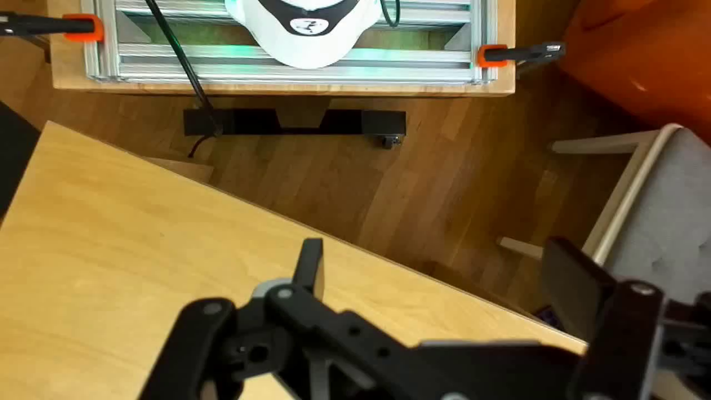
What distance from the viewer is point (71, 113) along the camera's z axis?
1218mm

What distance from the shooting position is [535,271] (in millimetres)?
1405

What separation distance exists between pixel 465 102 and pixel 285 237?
3.253ft

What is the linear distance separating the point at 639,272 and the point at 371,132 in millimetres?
754

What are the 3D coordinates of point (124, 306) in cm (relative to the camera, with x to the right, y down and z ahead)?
(-30.3, 13.4, 52.8)

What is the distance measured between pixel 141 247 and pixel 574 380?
1.815ft

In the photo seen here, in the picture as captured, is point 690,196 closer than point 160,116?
Yes

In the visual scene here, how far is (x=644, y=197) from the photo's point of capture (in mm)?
946

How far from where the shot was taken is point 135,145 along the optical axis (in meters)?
1.24

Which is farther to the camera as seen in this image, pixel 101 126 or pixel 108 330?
pixel 101 126

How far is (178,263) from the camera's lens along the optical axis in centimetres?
53.3

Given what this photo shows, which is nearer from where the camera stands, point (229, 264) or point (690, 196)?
point (229, 264)

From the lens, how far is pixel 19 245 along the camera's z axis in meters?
0.51

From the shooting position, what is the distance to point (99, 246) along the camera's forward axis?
1.706 ft

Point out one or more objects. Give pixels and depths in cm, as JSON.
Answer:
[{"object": "chair", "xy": [672, 211], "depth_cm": 94.4}]

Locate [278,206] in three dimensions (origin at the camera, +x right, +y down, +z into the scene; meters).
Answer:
(-0.253, 0.010, 1.283)

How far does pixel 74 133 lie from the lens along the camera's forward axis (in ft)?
1.67

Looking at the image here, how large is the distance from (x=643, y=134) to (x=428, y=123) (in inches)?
22.92
